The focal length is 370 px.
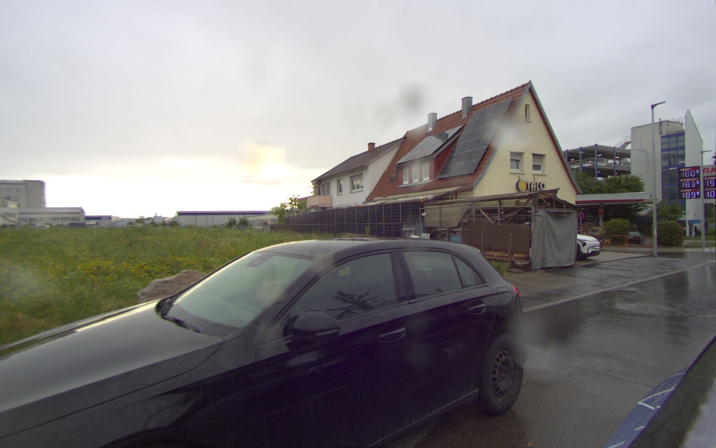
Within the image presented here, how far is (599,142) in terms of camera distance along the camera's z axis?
61685 millimetres

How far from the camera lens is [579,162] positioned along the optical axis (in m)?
64.9

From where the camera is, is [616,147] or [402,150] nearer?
[402,150]

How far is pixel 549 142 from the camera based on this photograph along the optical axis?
21701 millimetres

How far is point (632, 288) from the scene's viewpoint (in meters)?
9.63

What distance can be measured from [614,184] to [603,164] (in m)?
8.41

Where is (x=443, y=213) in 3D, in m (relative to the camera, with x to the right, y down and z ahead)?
(4.04, -0.27, 16.49)

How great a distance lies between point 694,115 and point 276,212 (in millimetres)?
72861

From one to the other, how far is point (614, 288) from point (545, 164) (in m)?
14.0

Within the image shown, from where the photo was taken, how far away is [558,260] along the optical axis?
12779 mm

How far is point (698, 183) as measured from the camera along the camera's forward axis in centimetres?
3631

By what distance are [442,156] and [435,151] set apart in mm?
516

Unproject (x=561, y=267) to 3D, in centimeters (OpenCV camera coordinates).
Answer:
(735, 160, 1304)

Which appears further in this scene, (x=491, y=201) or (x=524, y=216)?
(x=491, y=201)

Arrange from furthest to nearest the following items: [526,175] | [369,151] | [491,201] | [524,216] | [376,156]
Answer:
[369,151] → [376,156] → [526,175] → [491,201] → [524,216]

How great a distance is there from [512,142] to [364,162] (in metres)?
12.0

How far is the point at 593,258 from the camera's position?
53.3 ft

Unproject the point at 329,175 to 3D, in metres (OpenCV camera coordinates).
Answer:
(-2.34, -4.12, 36.06)

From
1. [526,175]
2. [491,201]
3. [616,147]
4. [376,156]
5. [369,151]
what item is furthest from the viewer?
[616,147]

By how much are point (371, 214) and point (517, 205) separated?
34.4 feet

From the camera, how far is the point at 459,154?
72.5 ft

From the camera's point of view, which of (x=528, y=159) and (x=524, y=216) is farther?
(x=528, y=159)

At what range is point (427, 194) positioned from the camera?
20.2 meters
